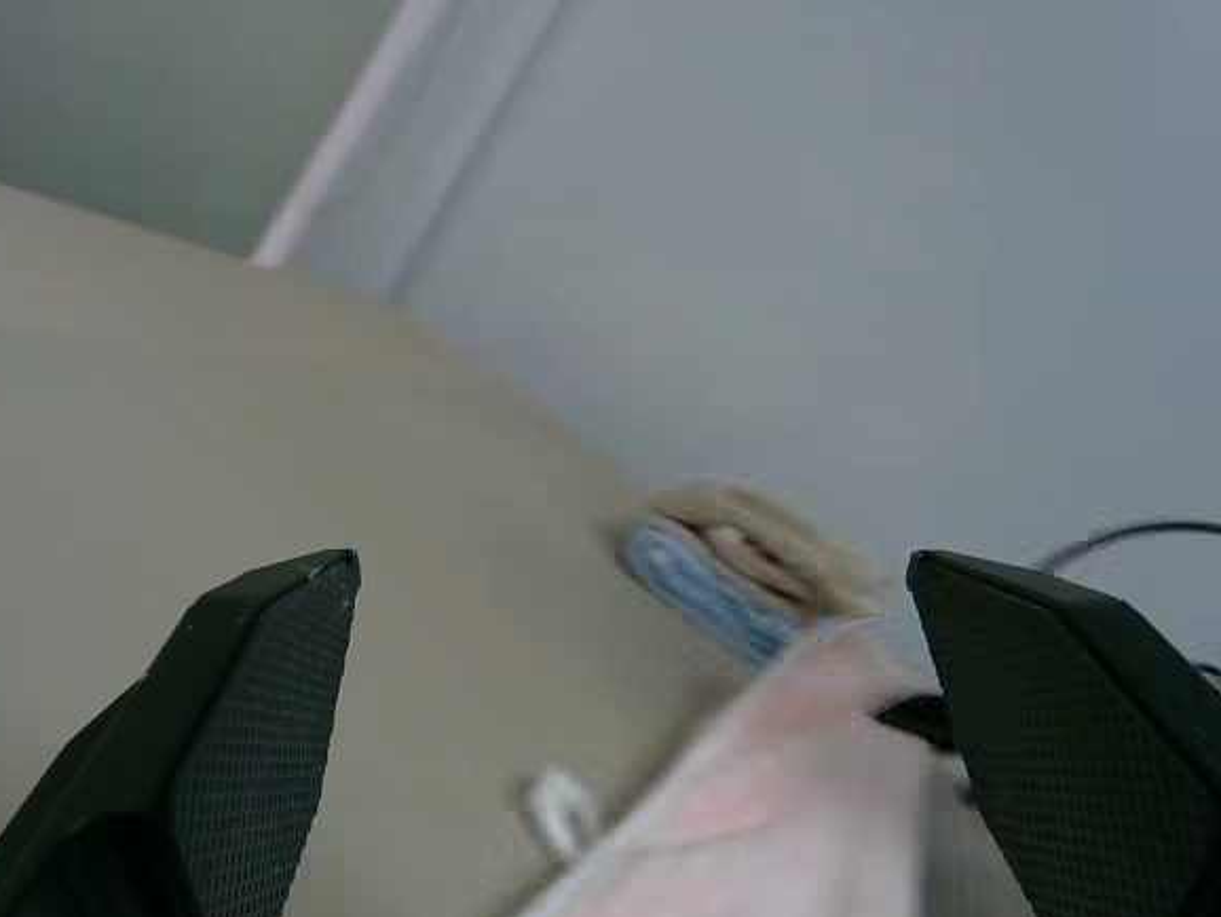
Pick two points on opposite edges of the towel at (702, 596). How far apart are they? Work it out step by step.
Real size ≈ 3.7 cm
Edges: (688, 615), (723, 570)
Apparent size = √((723 - 688)² + (615 - 570)²) = 57 px
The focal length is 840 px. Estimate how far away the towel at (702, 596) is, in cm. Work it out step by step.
Depth = focal length × real size / apparent size = 840 × 3.7 / 57 = 54.5 cm
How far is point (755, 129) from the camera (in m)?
0.798
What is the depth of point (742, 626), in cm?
53.9
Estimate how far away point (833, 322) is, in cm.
79.0
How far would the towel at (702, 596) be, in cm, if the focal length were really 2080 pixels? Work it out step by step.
Depth = focal length × real size / apparent size = 2080 × 3.7 / 57 = 135.0 cm
